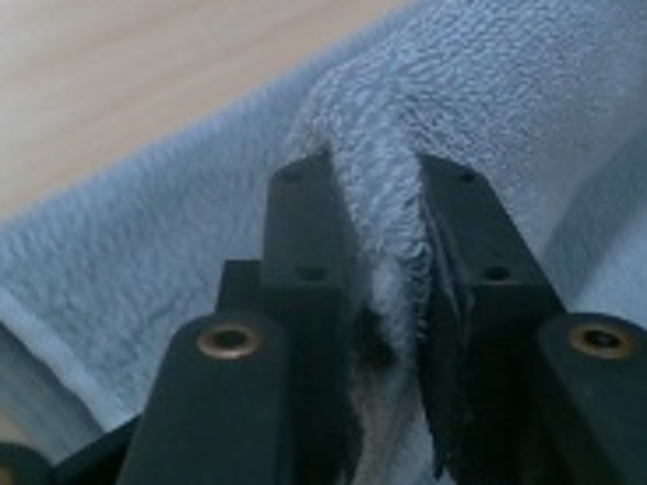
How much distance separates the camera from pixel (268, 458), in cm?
5.9cm.
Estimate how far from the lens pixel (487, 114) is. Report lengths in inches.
5.5in.
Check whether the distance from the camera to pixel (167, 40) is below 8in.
No.
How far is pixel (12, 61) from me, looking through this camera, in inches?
10.5in.
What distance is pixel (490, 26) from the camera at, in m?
0.152m.
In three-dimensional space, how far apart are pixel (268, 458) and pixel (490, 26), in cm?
11.7cm.
